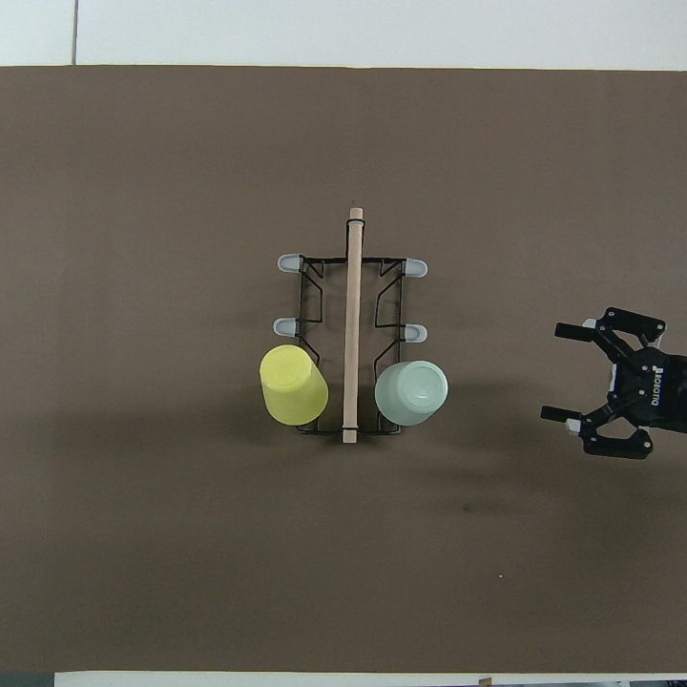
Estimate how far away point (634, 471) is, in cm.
84.2
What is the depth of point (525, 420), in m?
0.84
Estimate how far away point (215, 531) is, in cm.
83.5
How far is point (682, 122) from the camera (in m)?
0.89
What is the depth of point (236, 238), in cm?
87.7
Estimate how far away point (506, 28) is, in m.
0.91
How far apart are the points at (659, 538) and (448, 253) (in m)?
0.45
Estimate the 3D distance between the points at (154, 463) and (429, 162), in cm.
54.0
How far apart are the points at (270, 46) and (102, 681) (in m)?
0.86
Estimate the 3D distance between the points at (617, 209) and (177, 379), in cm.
62.8
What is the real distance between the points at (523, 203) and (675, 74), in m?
0.28
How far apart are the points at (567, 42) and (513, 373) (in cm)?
47.1
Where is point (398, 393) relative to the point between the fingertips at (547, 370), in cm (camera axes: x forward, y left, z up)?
3.1, 15.0, -2.6
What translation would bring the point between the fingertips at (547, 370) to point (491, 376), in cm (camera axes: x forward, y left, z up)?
18.0, 1.6, -1.5
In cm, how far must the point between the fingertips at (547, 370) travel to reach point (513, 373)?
18.3
